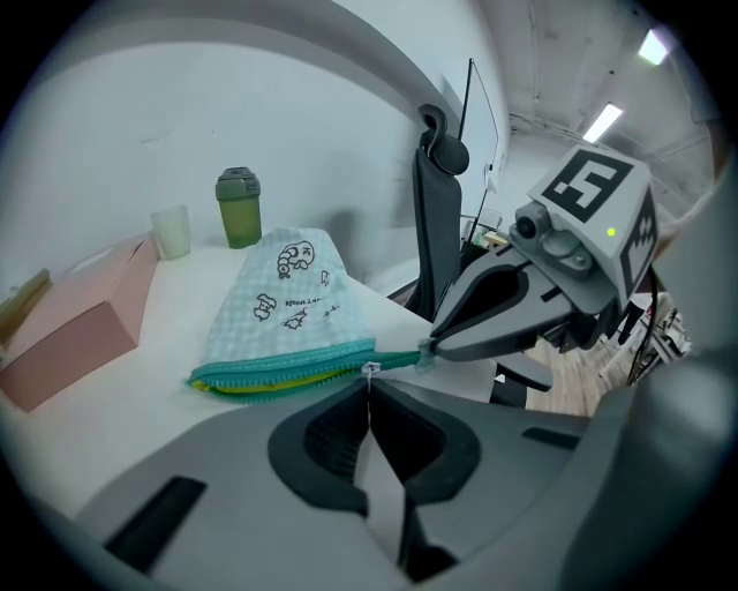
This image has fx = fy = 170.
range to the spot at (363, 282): 1154 mm.
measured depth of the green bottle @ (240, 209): 265 mm.
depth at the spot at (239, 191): 243 mm.
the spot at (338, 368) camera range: 122 mm.
